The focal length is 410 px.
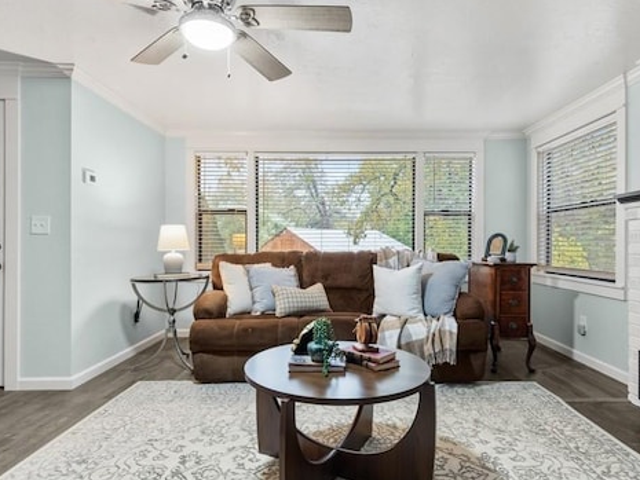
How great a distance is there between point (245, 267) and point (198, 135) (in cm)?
201

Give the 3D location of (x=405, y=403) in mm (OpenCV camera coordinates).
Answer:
(587, 1122, 2755)

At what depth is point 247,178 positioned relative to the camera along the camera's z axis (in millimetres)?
4875

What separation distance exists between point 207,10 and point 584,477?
2.73m

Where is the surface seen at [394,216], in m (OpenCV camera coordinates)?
(0.88, -0.27, 4.80)

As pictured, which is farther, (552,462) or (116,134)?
(116,134)

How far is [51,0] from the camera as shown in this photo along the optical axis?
2.24 m

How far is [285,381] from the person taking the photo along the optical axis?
1.76 m

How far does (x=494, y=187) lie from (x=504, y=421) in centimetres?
304

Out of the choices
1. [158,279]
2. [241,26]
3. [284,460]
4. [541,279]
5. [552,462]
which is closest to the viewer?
[284,460]

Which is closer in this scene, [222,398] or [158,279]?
[222,398]

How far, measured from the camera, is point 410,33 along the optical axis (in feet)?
8.16

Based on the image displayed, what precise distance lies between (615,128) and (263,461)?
142 inches

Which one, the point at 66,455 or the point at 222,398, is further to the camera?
the point at 222,398

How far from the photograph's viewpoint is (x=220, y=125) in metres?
4.64

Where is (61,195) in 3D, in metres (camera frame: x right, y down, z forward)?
(-1.93, -0.33, 3.13)

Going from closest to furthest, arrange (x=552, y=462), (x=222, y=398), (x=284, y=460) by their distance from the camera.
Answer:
(x=284, y=460) → (x=552, y=462) → (x=222, y=398)

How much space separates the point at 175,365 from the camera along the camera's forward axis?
12.2 feet

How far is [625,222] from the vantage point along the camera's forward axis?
3067mm

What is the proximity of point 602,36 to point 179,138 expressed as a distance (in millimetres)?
4149

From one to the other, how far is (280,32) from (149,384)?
2.70 metres

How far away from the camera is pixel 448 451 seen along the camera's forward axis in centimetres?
209

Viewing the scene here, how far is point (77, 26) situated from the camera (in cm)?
252
